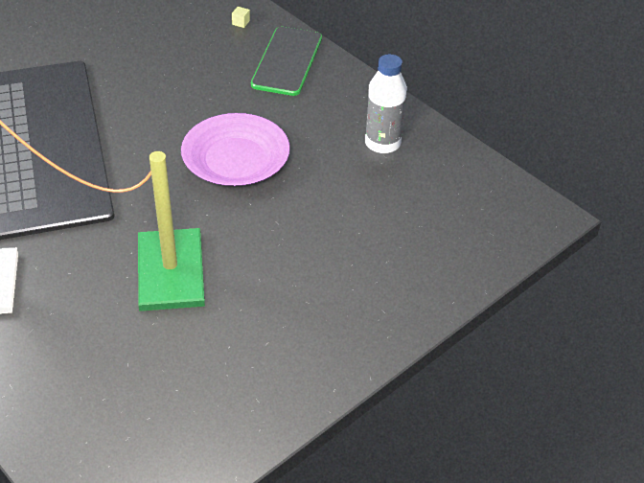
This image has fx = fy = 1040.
What is the direct line distance between the phone near x=287, y=60 and the plate near x=235, y=149? Give it in m. Use a full sentence. -> The distance of the phone near x=287, y=60 from the plate near x=235, y=149 is about 0.21 meters.
How far away from the viewer does pixel x=153, y=181 sit? Give it in m. Use a full sentence. -> The range from the camera to pixel x=153, y=181 is 1.15 meters.
Let me check the distance from pixel x=153, y=181 to the bottle near x=386, y=106. Give it in m. Use a full sentence. -> The segment joining pixel x=153, y=181 and the bottle near x=386, y=106 has a length of 0.37 meters.
Tell me the distance from the viewpoint to the bottle near x=386, y=106. Give it in m. Use a full sentence. -> The camera is separated from the bottle near x=386, y=106 by 1.37 meters.
does the camera sit more than 1 meter from the plate near x=235, y=149 -> Yes.
Of pixel x=164, y=171 and the phone near x=287, y=60, which has the smaller depth? Use a full sentence. -> Weighing pixel x=164, y=171 against the phone near x=287, y=60 for camera distance, the nearer is pixel x=164, y=171.
